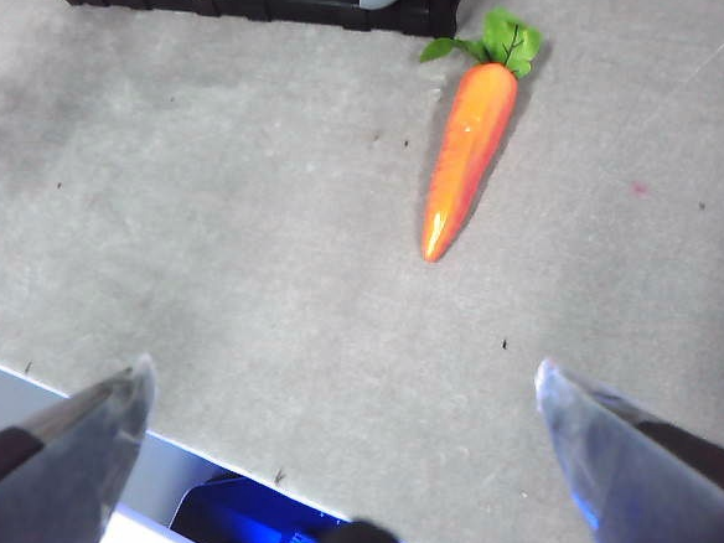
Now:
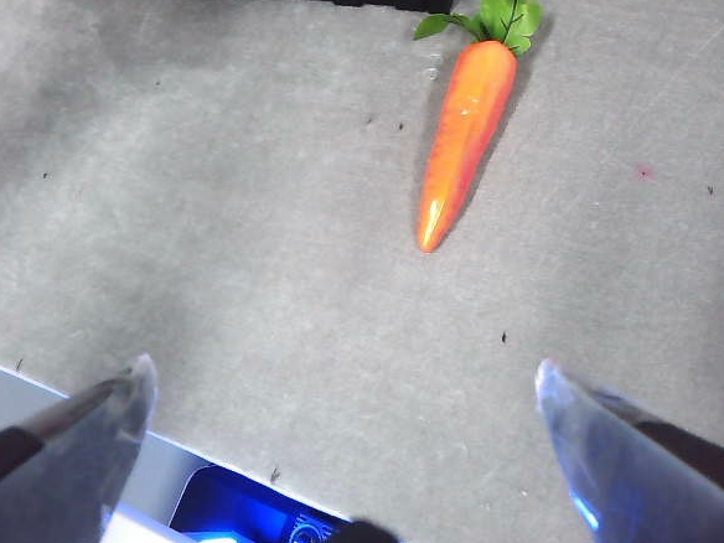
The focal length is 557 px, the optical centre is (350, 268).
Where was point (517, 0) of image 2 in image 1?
[518, 27]
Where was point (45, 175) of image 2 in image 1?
[59, 185]
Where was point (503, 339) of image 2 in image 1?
[504, 345]
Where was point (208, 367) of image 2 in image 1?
[216, 371]
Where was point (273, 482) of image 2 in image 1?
[277, 484]
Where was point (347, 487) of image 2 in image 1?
[351, 489]
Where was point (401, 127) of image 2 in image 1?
[406, 143]
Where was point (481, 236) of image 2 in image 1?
[483, 247]
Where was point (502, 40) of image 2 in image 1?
[504, 63]
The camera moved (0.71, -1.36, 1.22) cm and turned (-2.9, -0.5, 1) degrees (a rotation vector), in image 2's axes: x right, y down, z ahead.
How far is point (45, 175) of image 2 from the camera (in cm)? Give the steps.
Same point in image 1: (59, 185)
Lens distortion: small
Without the rotation = (59, 185) rotated by (2.9, 0.5, -1) degrees = (61, 161)
Parallax in x = 61 - 45 = 16 px
Pixels from centre = 61 - 350 = -289 px
Depth = (focal length * move right - pixels from centre * move ahead) / parallax = (557 * 0.71 - (-289) * 1.22) / 16 = (395.47 - (-352.58)) / 16 = 748.05 / 16 = 46.8 cm
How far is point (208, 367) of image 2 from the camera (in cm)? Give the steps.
Same point in image 1: (216, 371)
Lens distortion: small
Without the rotation = (216, 371) rotated by (2.9, 0.5, -1) degrees = (224, 344)
Parallax in y = 344 - 367 = -23 px
Pixels from centre = 344 - 268 = 76 px
Depth = (focal length * move down - pixels from centre * move ahead) / parallax = (557 * (-1.36) - 76 * 1.22) / (-23) = (-757.52 - 92.72) / (-23) = -850.24 / (-23) = 37.0 cm
